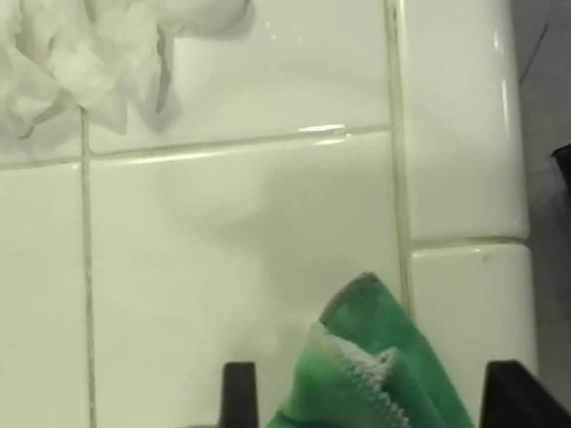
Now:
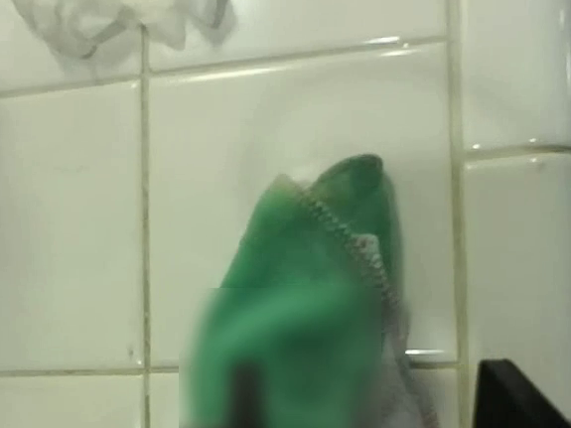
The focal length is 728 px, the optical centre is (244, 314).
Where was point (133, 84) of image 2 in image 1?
[73, 166]
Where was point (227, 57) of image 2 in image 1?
[171, 141]
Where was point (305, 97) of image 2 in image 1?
[251, 184]
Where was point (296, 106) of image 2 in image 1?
[242, 192]
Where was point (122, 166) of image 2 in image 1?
[63, 250]
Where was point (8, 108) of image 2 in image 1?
out of view
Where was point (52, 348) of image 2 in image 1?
out of view
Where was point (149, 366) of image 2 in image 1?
out of view
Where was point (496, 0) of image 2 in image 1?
[437, 92]
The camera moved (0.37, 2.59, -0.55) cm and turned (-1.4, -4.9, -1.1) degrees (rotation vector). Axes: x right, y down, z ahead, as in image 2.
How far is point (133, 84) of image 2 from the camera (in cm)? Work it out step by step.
In image 1: (73, 166)
Lens distortion: small
Corrected for the turn = (73, 166) rotated by (1.4, 4.9, 1.1) degrees = (140, 147)
Parallax in y = 147 − 84 = 63 px
Pixels from centre = 147 − 314 = -167 px
Depth = (focal length × move down − pixels from centre × move ahead) / parallax = (728 × 2.59 − (-167) × (-0.55)) / 63 = (1885.52 − 91.85) / 63 = 1793.67 / 63 = 28.5 cm
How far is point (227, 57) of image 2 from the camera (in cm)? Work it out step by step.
In image 1: (171, 141)
Lens distortion: small
Corrected for the turn = (171, 141) rotated by (1.4, 4.9, 1.1) degrees = (237, 122)
Parallax in y = 122 − 57 = 65 px
Pixels from centre = 122 − 314 = -192 px
Depth = (focal length × move down − pixels from centre × move ahead) / parallax = (728 × 2.59 − (-192) × (-0.55)) / 65 = (1885.52 − 105.6) / 65 = 1779.92 / 65 = 27.4 cm
